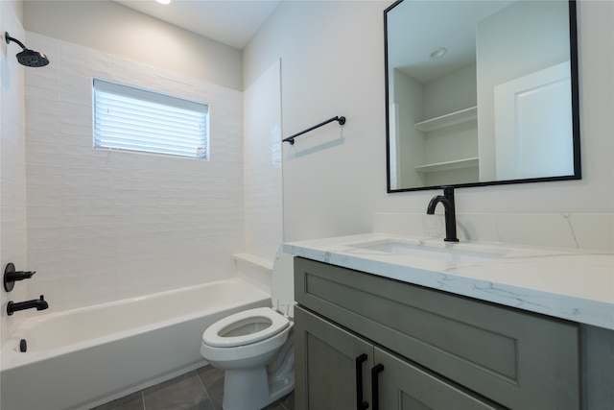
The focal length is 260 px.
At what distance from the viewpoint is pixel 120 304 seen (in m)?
1.97

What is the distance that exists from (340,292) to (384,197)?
2.19 ft

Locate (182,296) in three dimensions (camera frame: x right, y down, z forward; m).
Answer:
(-1.06, 0.78, 2.22)

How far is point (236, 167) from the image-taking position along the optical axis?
263 centimetres

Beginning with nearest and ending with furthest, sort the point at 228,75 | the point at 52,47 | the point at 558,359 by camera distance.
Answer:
1. the point at 558,359
2. the point at 52,47
3. the point at 228,75

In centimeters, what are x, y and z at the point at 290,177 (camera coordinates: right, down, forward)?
(-13, -21, 201)

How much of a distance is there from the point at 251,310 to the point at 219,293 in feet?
2.94

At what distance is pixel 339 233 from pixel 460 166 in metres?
0.76

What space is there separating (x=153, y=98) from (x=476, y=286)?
8.71ft

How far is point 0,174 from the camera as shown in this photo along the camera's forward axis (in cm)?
134

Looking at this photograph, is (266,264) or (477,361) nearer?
(477,361)

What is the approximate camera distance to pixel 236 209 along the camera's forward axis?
263cm

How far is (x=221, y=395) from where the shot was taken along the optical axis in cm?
152

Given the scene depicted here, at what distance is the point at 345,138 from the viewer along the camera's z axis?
1535mm

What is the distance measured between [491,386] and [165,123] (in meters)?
2.65

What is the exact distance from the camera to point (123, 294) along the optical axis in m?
2.03

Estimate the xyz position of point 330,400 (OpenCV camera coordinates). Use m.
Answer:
(0.08, 0.63, 0.84)

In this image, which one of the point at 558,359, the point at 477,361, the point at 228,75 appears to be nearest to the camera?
the point at 558,359

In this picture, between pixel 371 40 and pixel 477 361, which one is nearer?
pixel 477 361

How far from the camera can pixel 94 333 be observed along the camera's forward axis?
6.13 feet

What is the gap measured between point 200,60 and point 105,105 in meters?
0.90

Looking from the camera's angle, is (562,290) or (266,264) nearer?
(562,290)

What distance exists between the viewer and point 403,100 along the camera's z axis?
49.2 inches
